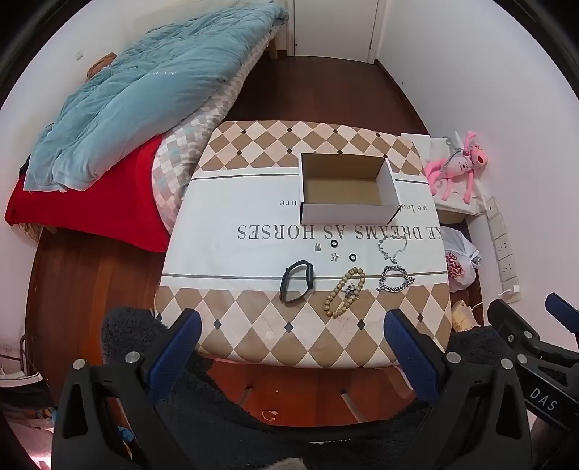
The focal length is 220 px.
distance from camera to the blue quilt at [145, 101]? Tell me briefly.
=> The blue quilt at [145, 101] sits 392 millimetres from the camera.
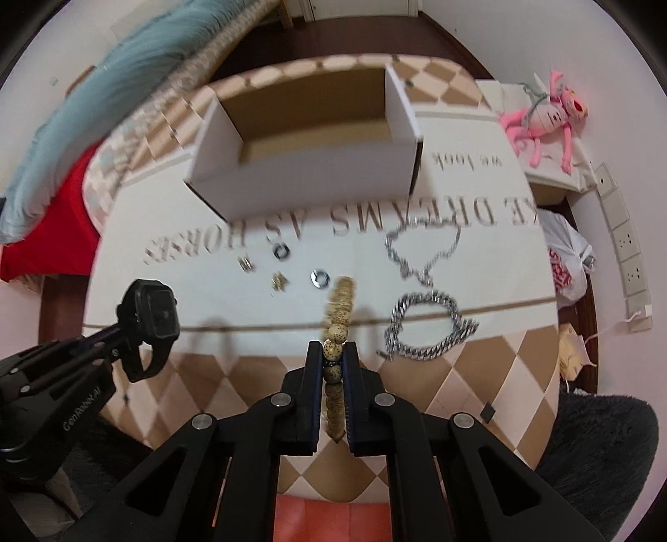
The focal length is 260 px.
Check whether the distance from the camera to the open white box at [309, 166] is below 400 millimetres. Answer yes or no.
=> Yes
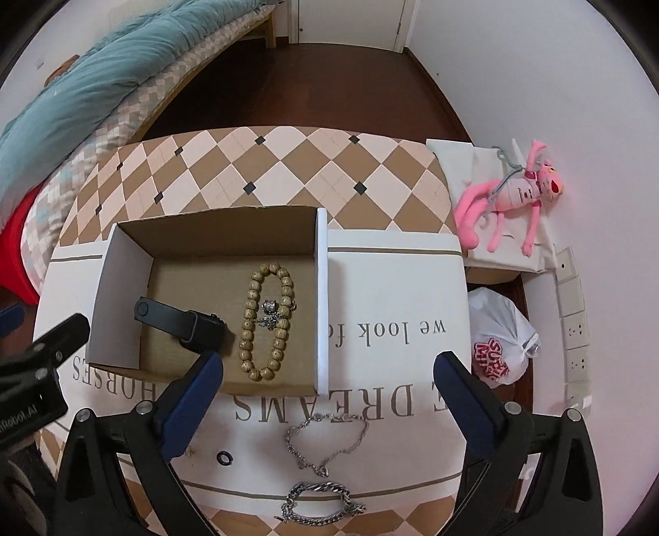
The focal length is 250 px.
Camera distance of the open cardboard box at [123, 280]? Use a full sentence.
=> Looking through the camera, the open cardboard box at [123, 280] is about 170 millimetres away.
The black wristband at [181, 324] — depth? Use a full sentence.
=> Seen from the camera, the black wristband at [181, 324] lies at a depth of 157 millimetres.
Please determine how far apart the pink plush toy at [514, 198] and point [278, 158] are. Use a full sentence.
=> Taking depth into account, the pink plush toy at [514, 198] and point [278, 158] are 633 millimetres apart.
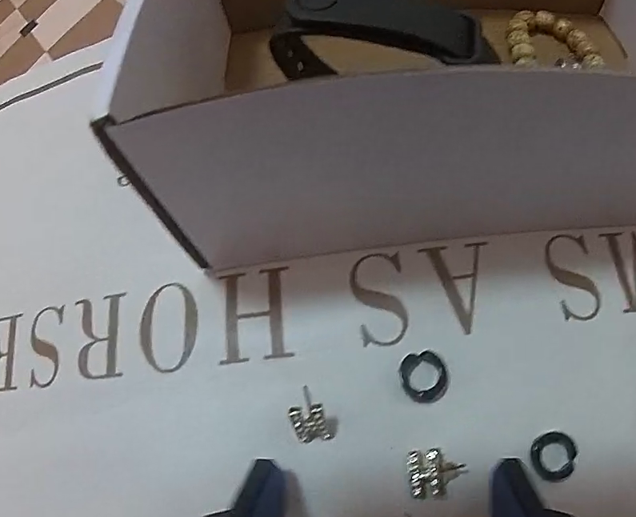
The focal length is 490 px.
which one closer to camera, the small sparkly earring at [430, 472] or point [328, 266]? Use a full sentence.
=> Of the small sparkly earring at [430, 472] and point [328, 266], nearest the camera position is the small sparkly earring at [430, 472].
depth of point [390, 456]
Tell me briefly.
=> Point [390, 456] appears at a camera distance of 121 millimetres.
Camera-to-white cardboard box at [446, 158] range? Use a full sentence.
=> The distance between the lens and the white cardboard box at [446, 158] is 110 millimetres.
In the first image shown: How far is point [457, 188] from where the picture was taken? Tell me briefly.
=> The depth at point [457, 188] is 779 millimetres.
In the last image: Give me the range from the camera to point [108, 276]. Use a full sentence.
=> By my estimate, point [108, 276] is 160 millimetres from the camera.
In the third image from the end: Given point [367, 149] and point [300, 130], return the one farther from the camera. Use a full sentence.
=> Looking at point [367, 149] and point [300, 130], the one further back is point [300, 130].
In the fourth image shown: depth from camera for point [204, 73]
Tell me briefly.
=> Point [204, 73] is at a depth of 159 millimetres.
